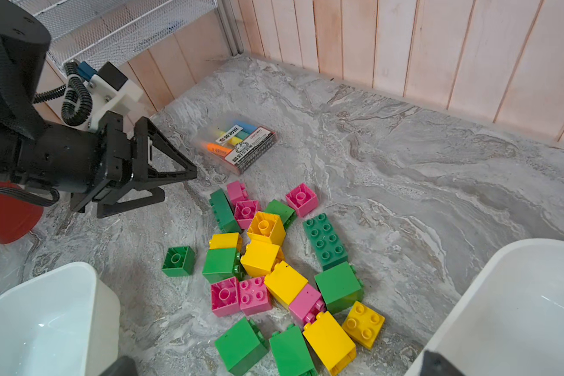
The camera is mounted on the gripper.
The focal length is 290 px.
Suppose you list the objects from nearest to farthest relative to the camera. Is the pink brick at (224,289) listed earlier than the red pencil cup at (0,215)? yes
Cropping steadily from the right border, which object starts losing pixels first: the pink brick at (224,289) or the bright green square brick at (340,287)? the bright green square brick
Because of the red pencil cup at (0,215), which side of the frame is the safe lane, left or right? right
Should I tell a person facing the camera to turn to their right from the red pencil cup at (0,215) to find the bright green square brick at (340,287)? no
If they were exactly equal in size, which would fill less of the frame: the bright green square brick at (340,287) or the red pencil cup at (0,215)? the red pencil cup
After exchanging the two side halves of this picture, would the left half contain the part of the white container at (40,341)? no
